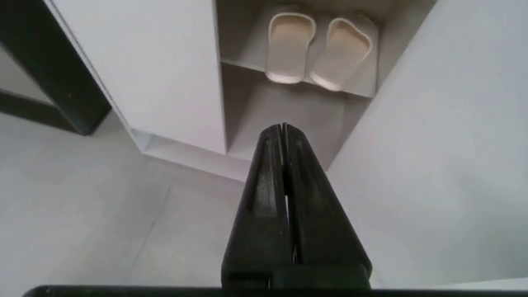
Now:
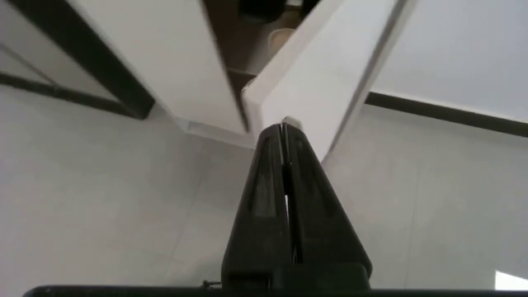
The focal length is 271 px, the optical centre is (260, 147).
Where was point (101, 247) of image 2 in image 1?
out of view
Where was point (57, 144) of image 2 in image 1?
out of view
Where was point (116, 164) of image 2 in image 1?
[42, 190]
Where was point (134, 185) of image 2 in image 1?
[63, 218]
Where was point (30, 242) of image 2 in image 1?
out of view
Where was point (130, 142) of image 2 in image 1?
[67, 162]
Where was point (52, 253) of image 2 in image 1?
out of view
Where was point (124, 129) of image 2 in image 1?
[62, 146]
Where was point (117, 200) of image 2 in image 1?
[34, 239]
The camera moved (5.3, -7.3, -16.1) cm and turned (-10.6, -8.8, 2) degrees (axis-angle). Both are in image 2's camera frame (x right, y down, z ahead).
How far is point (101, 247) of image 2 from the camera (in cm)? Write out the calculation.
In image 1: out of view, so can't triangulate
Depth ≈ 91.4 cm
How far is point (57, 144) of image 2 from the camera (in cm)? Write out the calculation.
In image 1: out of view, so can't triangulate
Depth ≈ 106.0 cm
